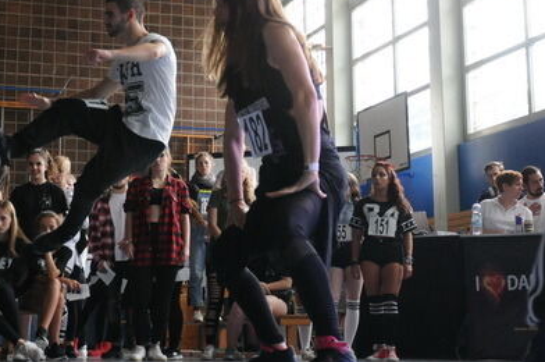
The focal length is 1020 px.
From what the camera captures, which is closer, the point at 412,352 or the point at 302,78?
the point at 302,78

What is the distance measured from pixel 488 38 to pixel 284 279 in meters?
5.95

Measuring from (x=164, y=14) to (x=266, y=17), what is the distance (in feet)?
48.1

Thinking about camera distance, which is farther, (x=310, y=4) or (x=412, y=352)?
(x=310, y=4)

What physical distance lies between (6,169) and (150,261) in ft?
6.26

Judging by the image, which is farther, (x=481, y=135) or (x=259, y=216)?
(x=481, y=135)

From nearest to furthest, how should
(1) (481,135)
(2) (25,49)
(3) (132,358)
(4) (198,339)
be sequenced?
(3) (132,358)
(4) (198,339)
(1) (481,135)
(2) (25,49)

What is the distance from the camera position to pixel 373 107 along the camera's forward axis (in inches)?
572

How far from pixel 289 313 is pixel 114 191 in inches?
76.6

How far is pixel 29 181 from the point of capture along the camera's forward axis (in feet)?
27.7

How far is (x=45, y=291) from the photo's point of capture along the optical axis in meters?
7.46

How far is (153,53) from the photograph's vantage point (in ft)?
14.1

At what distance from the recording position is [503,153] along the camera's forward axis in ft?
40.2

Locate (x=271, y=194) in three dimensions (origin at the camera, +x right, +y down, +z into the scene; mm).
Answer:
(-4, 44, 3496)

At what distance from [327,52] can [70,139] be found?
14.5ft

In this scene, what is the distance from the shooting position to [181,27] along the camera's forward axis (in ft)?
59.3

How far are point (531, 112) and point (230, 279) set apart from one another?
886 cm

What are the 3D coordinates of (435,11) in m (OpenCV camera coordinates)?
(2.10, -2.18, 13.35)

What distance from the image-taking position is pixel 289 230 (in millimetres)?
3397

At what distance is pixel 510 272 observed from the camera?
8.24m

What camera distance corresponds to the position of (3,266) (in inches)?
287

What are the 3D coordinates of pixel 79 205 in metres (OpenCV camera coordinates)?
(-0.86, 0.11, 4.54)

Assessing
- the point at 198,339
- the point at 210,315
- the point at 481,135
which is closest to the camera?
the point at 210,315
